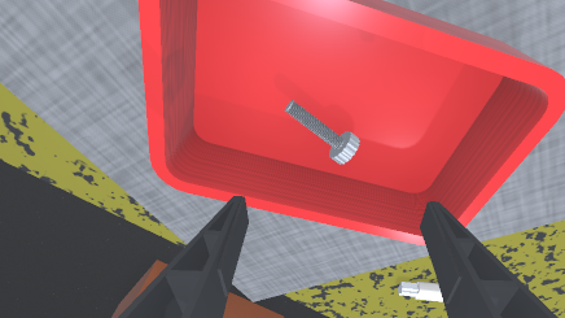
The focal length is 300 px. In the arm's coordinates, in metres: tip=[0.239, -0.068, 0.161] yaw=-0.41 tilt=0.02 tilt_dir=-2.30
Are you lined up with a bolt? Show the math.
Bolt: pixel (340, 143)
Going straight down, the gripper lands at: (333, 141)
Gap right in the picture ≈ 0.004 m
Gap up in the picture ≈ 0.006 m
Picture right, in the arm's axes = (cos(yaw), sin(yaw)) = (cos(-0.41), sin(-0.41)) = (0.917, -0.399)
Picture up, in the arm's axes = (-sin(yaw), cos(yaw)) = (0.399, 0.917)
Move = gap right * picture right + gap up * picture up = 0.004 * (0.917, -0.399) + 0.006 * (0.399, 0.917) = (0.006, 0.004) m
Goal = tip + move = (0.239, -0.068) + (0.006, 0.004) = (0.245, -0.064) m
Distance to move = sqrt(0.006^2 + 0.004^2) = 0.007 m
Lined up (within 0.02 m)? 0.007 < 0.02, so yes
